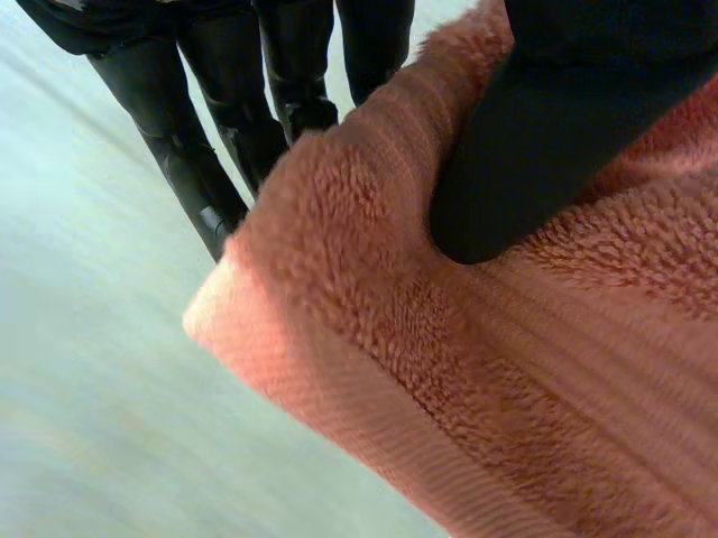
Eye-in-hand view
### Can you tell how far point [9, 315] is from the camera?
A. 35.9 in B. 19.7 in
B. 19.7 in

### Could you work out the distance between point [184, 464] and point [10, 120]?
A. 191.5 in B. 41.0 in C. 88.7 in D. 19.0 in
D. 19.0 in

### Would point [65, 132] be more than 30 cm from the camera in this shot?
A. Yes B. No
A. Yes

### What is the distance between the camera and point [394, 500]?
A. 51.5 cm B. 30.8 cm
A. 51.5 cm

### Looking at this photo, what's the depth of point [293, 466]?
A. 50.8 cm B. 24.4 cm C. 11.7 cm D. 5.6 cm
A. 50.8 cm

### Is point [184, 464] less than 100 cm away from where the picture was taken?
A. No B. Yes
B. Yes

